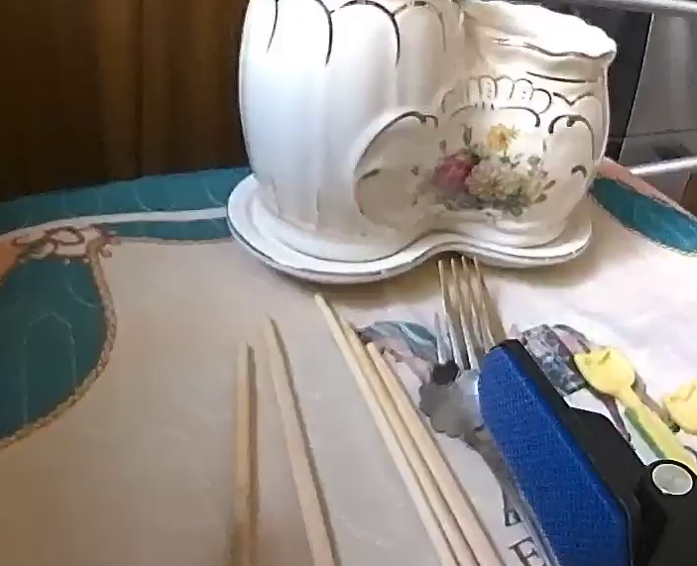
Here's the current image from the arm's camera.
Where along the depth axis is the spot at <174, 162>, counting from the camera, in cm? 49.6 cm
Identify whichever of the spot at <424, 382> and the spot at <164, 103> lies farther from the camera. the spot at <164, 103>
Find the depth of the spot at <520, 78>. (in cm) 23.6 cm
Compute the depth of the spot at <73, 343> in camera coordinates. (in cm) 22.5 cm
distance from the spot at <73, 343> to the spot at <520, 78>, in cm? 21.1 cm
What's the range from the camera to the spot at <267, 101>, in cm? 22.5 cm
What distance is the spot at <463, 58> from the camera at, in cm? 22.9 cm
